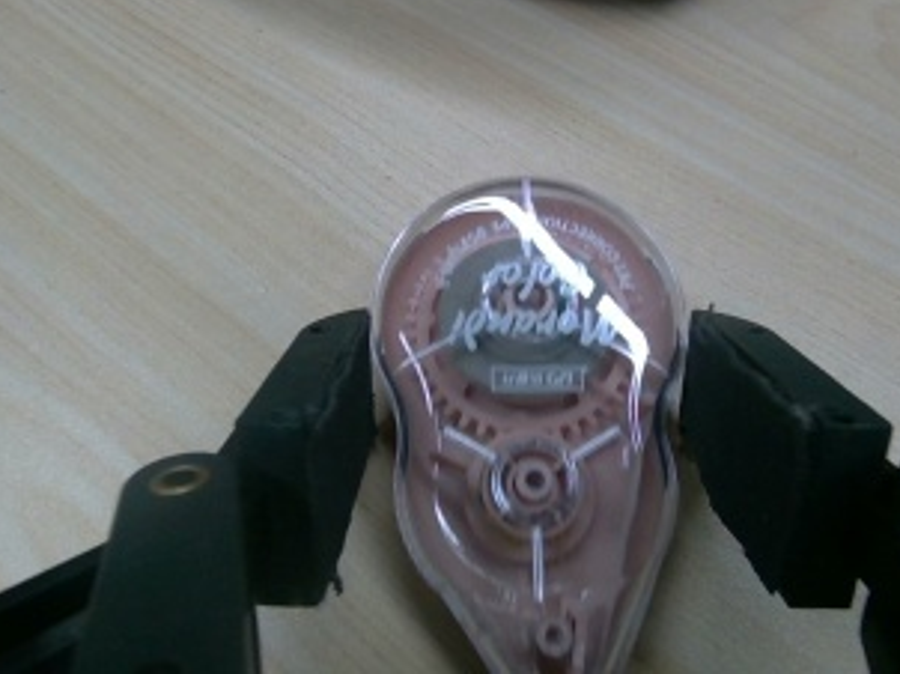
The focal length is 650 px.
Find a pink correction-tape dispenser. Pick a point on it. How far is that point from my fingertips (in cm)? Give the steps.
Where the fingertips would meet: pixel (524, 353), depth: about 11.2 cm
Pink correction-tape dispenser: pixel (528, 341), depth: about 8.6 cm
Forward = object depth - fingertip depth = 8.6 - 11.2 = -2.6 cm
Right of the fingertips: about -0.1 cm
Down from the fingertips: about -0.3 cm
Straight-line distance = sqrt(forward^2 + right^2 + down^2) = sqrt((-2.6)^2 + (-0.1)^2 + (-0.3)^2) = 2.6 cm
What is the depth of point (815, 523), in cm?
6.6
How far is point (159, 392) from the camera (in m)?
0.11
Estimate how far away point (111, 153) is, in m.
0.14
